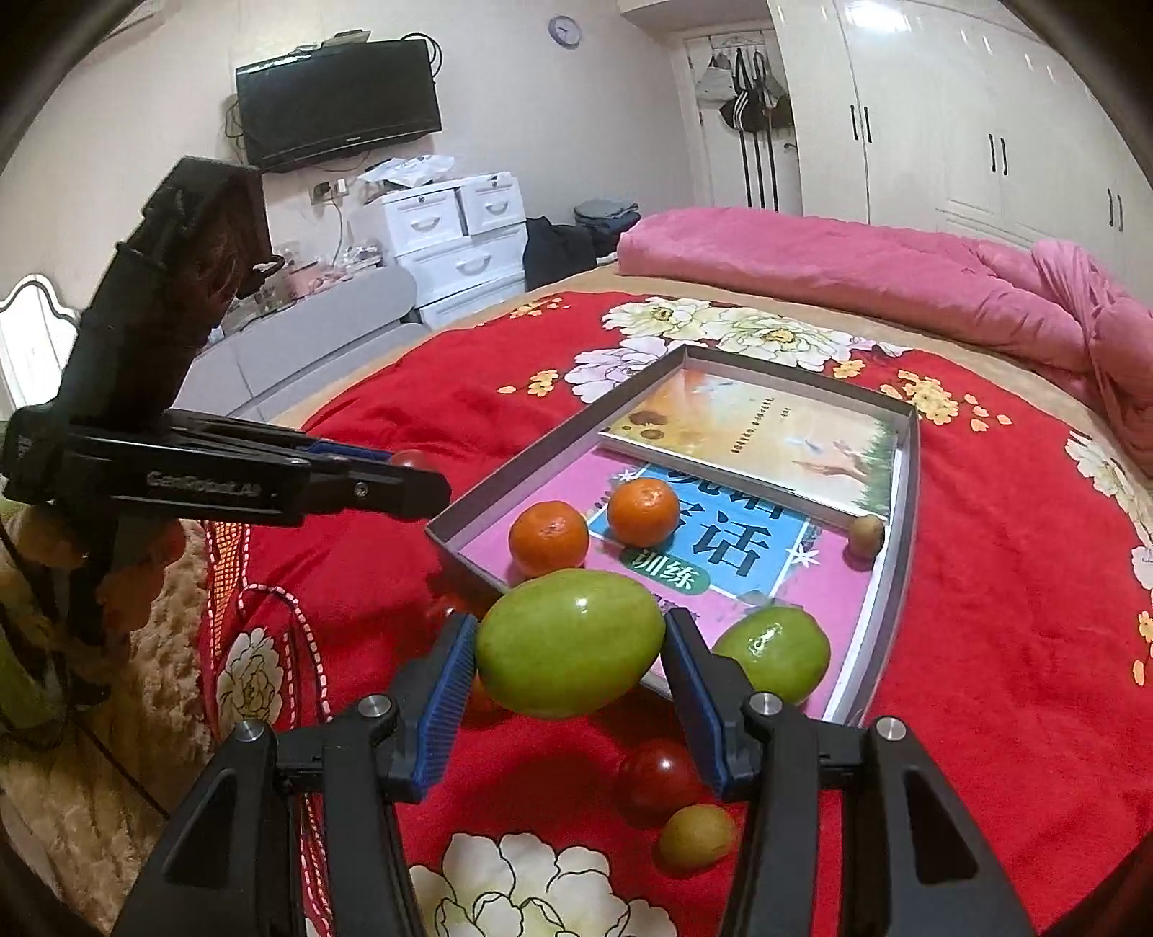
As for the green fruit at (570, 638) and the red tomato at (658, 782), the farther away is the red tomato.
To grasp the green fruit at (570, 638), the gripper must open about 5 cm.
